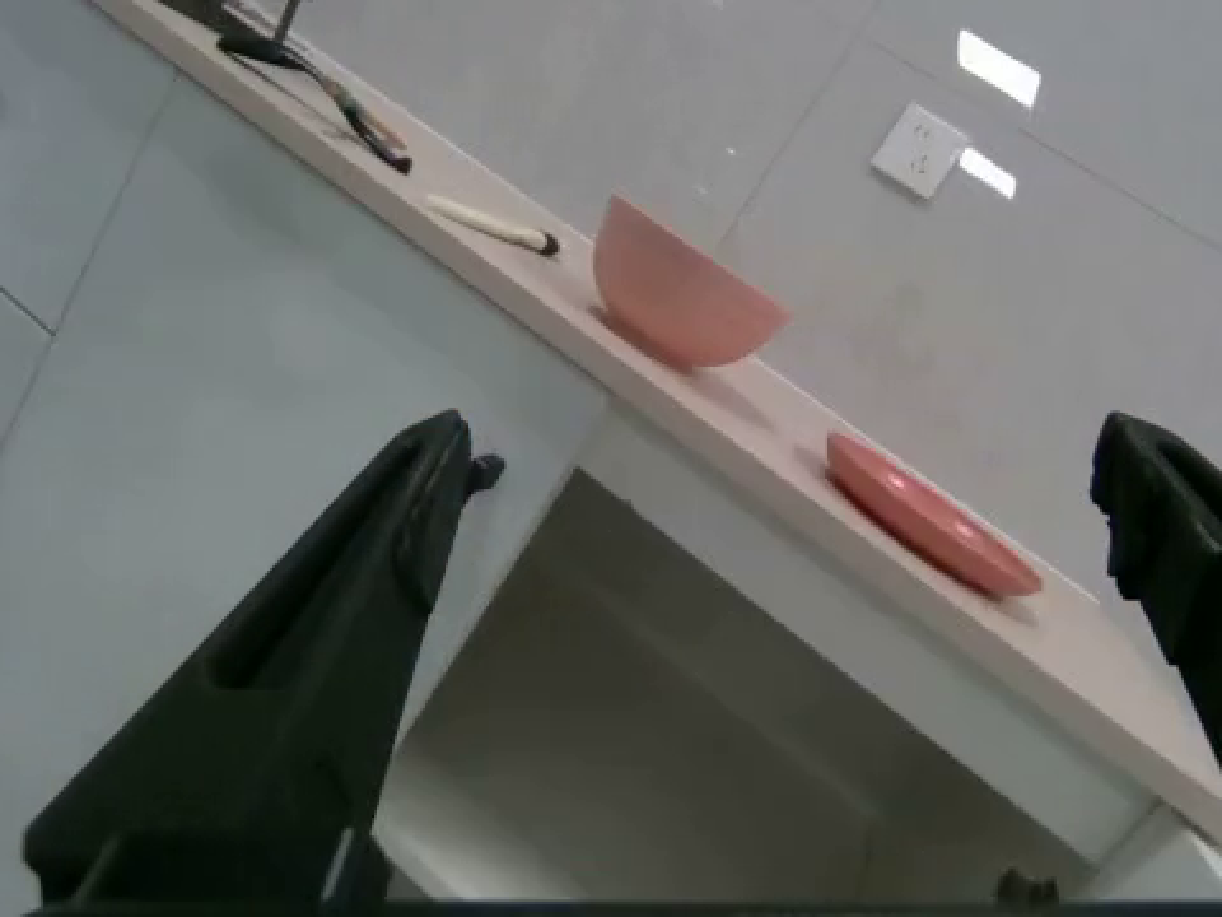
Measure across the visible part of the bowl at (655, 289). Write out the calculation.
Real size ≈ 12.3 cm
Opposite edges: (593, 247), (749, 353)
Size in pixels = sqrt((749 - 593)^2 + (353 - 247)^2) = 189 px
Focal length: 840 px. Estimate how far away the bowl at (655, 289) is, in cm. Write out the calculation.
Depth = focal length * real size / size in pixels = 840 * 12.3 / 189 = 54.7 cm
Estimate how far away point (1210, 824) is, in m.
0.38
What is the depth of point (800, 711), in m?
1.02
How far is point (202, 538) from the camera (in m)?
0.57
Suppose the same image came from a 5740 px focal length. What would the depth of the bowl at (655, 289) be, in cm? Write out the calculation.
Depth = focal length * real size / size in pixels = 5740 * 12.3 / 189 = 373.6 cm
